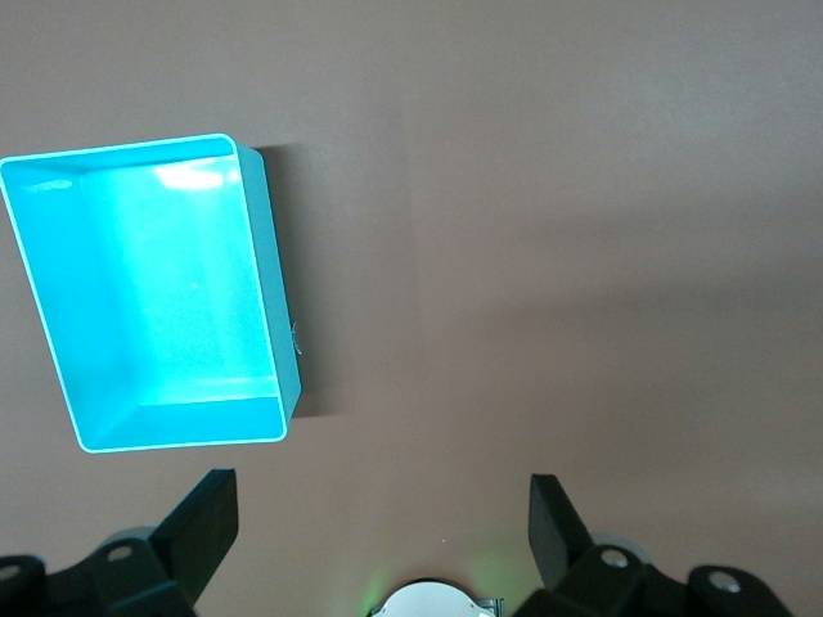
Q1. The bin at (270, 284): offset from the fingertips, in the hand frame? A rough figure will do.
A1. 150 mm to the left, 60 mm up, 391 mm forward

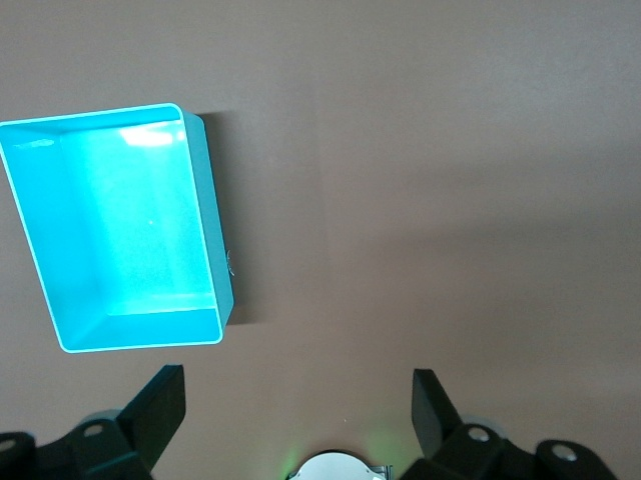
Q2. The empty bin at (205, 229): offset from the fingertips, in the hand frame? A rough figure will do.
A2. 150 mm to the left, 50 mm up, 366 mm forward

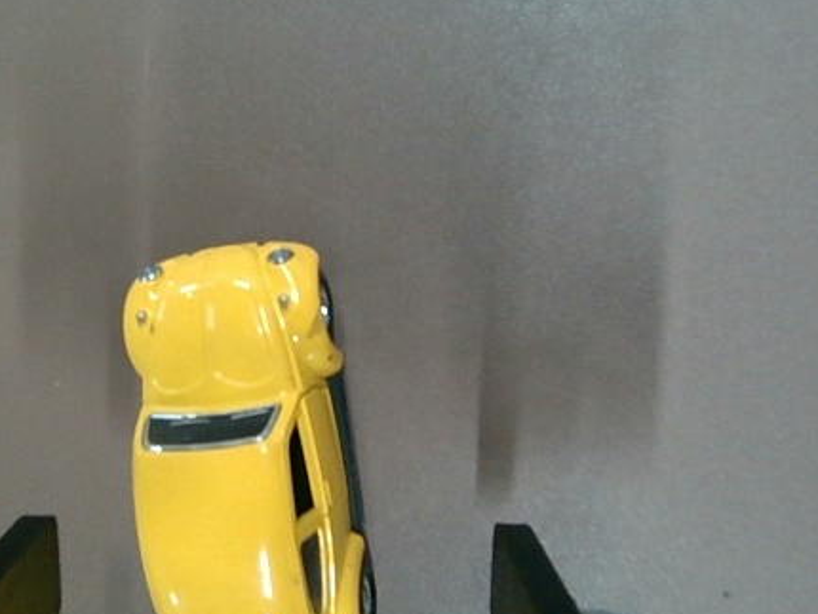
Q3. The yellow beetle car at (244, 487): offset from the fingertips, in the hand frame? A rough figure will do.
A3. 6 mm to the left, 22 mm up, 12 mm back

